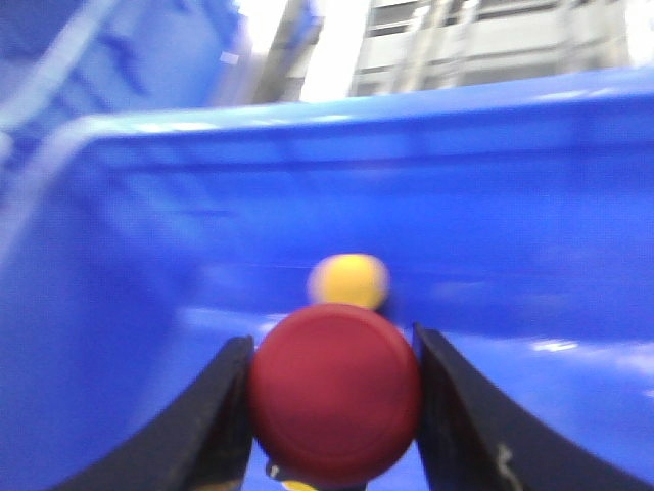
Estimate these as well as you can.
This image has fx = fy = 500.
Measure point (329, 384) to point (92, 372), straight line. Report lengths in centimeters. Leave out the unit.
26.3
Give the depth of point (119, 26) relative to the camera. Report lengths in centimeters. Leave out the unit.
40.3
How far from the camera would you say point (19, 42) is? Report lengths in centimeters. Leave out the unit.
69.4
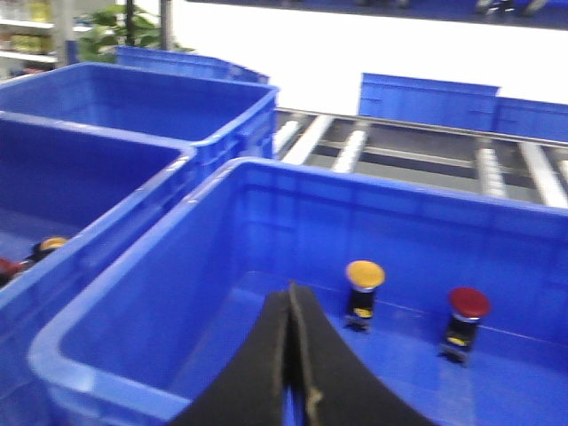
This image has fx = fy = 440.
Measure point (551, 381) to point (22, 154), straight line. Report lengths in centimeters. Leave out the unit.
69.4
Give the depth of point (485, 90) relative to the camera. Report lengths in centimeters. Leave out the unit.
135.0
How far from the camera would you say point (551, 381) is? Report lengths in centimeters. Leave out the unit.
44.3
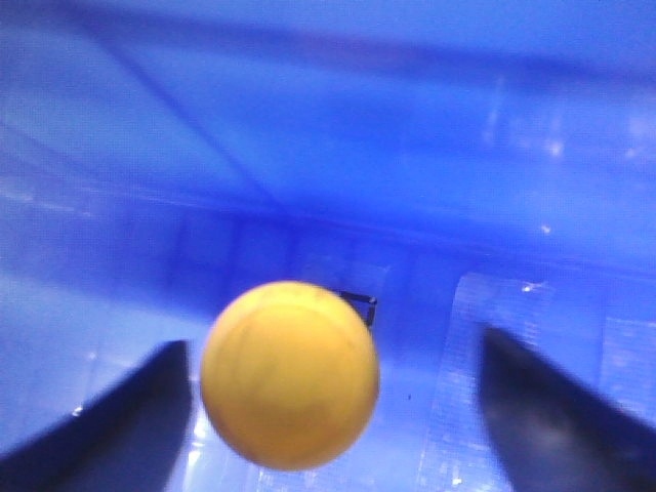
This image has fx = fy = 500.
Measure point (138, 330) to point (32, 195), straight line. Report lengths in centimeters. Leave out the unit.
6.9
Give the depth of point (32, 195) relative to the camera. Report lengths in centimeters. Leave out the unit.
19.9
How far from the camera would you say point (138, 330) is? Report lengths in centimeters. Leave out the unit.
18.8
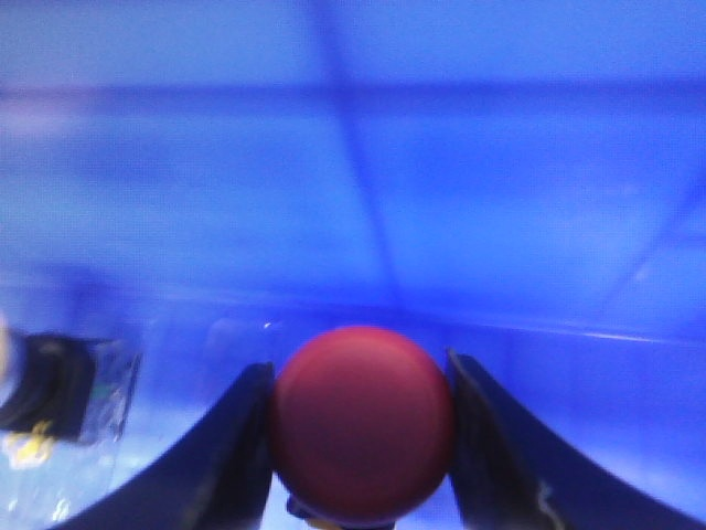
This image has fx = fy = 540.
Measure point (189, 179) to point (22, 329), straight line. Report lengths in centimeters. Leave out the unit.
14.7
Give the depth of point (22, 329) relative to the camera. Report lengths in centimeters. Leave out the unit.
22.5
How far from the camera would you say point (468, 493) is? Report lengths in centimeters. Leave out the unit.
9.7
